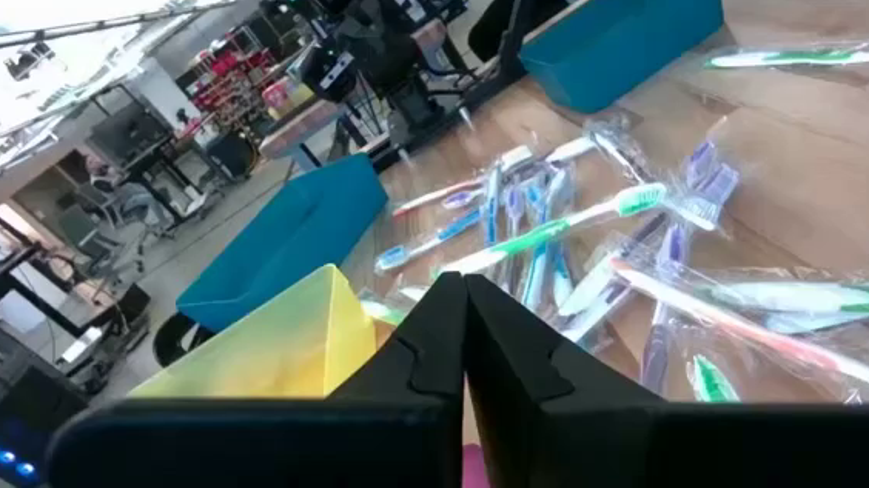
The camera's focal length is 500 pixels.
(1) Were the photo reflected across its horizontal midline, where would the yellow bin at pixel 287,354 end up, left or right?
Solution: left
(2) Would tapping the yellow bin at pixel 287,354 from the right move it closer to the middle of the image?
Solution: no
